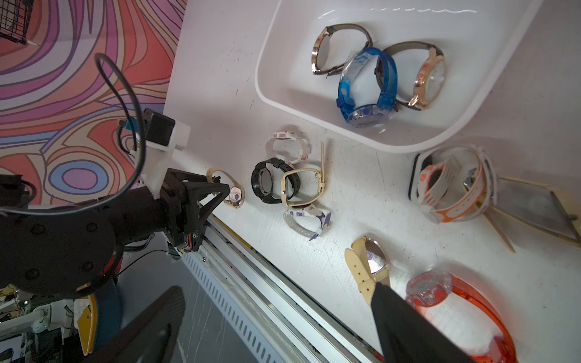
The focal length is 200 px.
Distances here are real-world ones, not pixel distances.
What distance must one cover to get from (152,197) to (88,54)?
0.504m

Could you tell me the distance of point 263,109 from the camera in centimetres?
36.3

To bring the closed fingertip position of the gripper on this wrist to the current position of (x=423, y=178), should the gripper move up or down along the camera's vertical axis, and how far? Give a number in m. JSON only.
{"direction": "up", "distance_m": 0.053}

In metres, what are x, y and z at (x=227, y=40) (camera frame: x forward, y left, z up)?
(0.448, 0.123, 0.289)

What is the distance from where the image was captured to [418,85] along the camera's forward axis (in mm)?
195

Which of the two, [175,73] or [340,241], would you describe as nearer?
[340,241]

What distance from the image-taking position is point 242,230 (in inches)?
14.39

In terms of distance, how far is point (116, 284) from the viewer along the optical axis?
0.680 meters

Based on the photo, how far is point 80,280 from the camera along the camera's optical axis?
157mm

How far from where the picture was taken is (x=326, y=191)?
279 millimetres

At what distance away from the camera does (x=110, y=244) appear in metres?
0.171

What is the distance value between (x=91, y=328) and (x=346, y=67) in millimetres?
870

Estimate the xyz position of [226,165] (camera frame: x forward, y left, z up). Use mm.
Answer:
(409, 114, 30)

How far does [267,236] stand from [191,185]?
5.47 inches

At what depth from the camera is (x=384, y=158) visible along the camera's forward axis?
0.779 ft

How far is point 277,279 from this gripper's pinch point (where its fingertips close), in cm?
23.4

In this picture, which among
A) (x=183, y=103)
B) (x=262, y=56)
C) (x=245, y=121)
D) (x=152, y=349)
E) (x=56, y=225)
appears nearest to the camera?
(x=152, y=349)

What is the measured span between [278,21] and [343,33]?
0.303ft

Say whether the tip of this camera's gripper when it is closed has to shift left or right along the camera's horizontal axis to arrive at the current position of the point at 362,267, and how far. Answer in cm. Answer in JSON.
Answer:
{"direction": "right", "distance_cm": 7.5}

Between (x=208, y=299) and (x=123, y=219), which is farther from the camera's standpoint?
(x=208, y=299)

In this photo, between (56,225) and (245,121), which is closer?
(56,225)

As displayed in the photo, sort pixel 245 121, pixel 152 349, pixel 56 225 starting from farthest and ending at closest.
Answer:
pixel 245 121, pixel 56 225, pixel 152 349

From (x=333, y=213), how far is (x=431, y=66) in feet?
0.577

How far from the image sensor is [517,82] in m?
0.177

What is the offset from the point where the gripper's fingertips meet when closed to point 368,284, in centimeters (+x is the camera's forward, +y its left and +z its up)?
(8.8, -7.6, -3.6)

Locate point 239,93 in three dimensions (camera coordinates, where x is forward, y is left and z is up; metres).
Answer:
(0.405, 0.087, 0.162)

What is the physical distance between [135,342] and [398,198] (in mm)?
240
